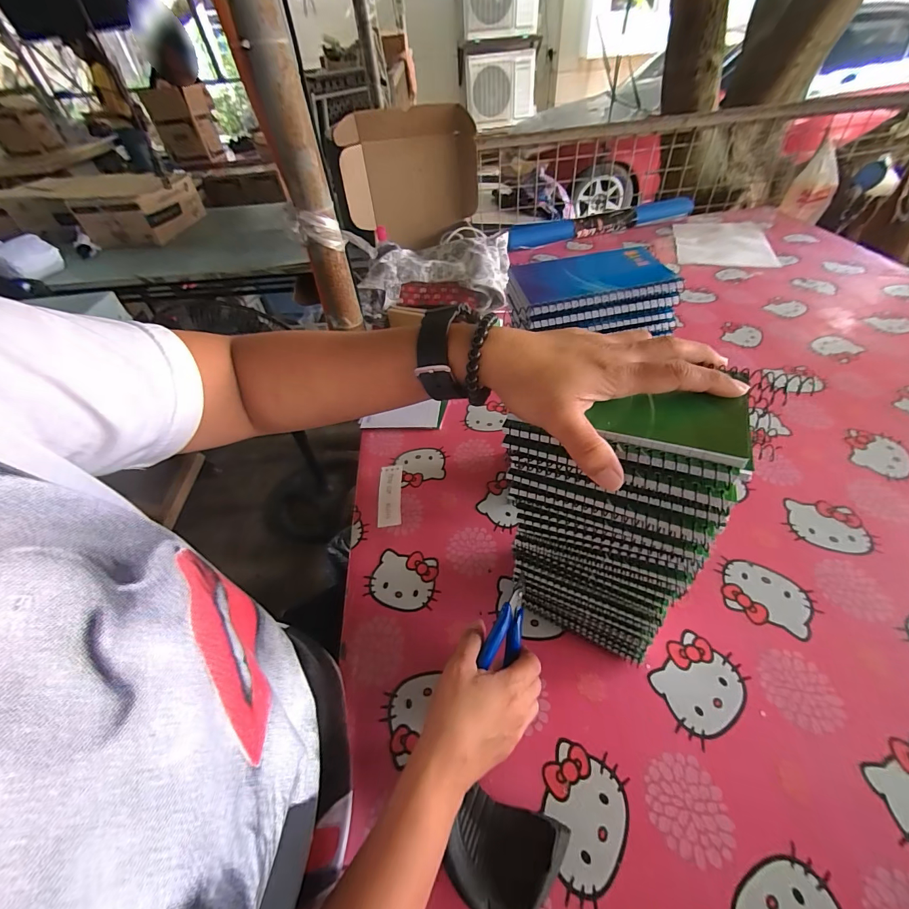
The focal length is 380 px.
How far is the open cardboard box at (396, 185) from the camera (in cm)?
109.6
